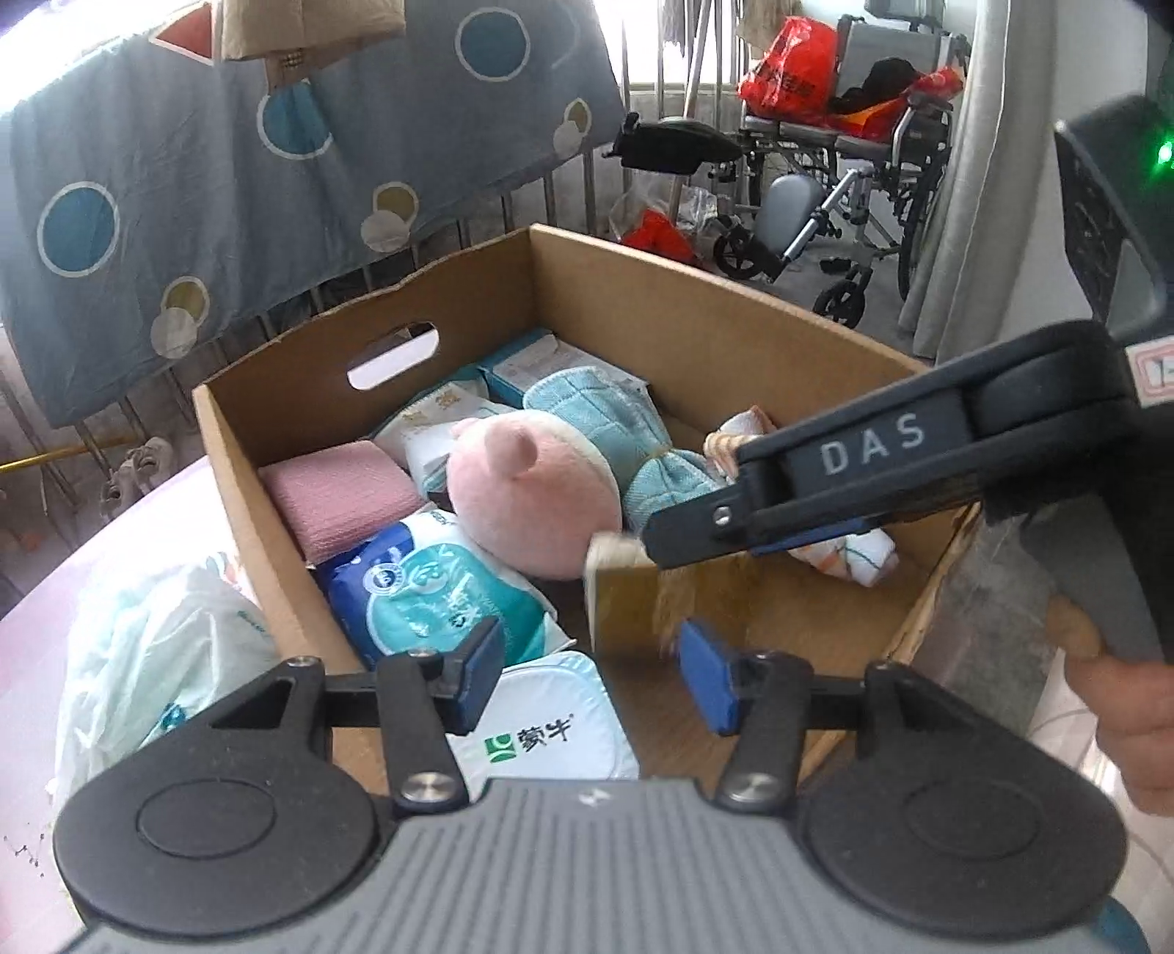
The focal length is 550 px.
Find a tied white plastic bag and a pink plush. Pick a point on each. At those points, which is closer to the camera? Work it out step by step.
Tied white plastic bag: pixel (165, 643), depth ≈ 17.4 cm
Pink plush: pixel (532, 488), depth ≈ 23.7 cm
Compare the depths: 17.4 < 23.7
Closer: tied white plastic bag
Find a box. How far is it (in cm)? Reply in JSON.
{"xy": [715, 349], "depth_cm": 33.3}
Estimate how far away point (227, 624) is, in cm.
20.1
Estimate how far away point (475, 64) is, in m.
1.012
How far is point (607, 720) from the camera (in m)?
0.176
